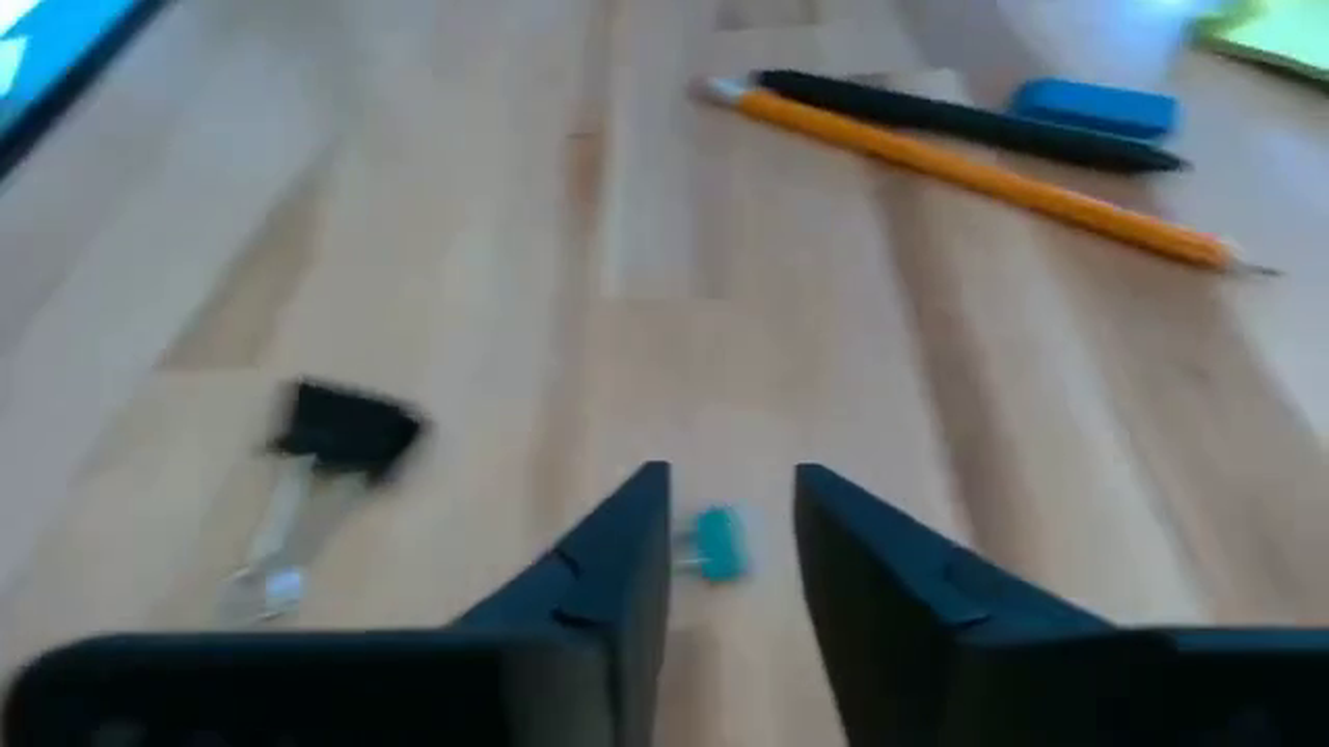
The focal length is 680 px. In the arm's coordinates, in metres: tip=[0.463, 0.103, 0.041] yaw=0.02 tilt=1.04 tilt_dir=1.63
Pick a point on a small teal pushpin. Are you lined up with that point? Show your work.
Small teal pushpin: at (717, 561)
Going straight down, the gripper lands at: (742, 592)
Error right in the picture: about -0.005 m
Error up in the picture: about 0.007 m
Picture right, in the arm's axes = (cos(yaw), sin(yaw)) = (cos(0.02), sin(0.02)) = (1.000, 0.020)
Picture up, in the arm's axes = (-sin(yaw), cos(yaw)) = (-0.020, 1.000)
Move = error right * picture right + error up * picture up = -0.005 * (1.000, 0.020) + 0.007 * (-0.020, 1.000) = (-0.005, 0.007) m
New position = tip + move = (0.463, 0.103) + (-0.005, 0.007) = (0.458, 0.110) m
Length of the move = sqrt((-0.005)^2 + 0.007^2) = 0.009 m
Lined up (within 0.02 m)? 0.009 < 0.02, so yes
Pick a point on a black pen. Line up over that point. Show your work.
Black pen: at (1076, 146)
Going straight down, the gripper lands at: (742, 592)
Error right in the picture: about 0.118 m
Error up in the picture: about 0.142 m
Picture right, in the arm's axes = (cos(yaw), sin(yaw)) = (cos(0.02), sin(0.02)) = (1.000, 0.020)
Picture up, in the arm's axes = (-sin(yaw), cos(yaw)) = (-0.020, 1.000)
Move = error right * picture right + error up * picture up = 0.118 * (1.000, 0.020) + 0.142 * (-0.020, 1.000) = (0.115, 0.144) m
New position = tip + move = (0.463, 0.103) + (0.115, 0.144) = (0.578, 0.247) m
Length of the move = sqrt(0.115^2 + 0.144^2) = 0.184 m
Lined up to begin with (within 0.02 m)? 0.184 >= 0.02, so no
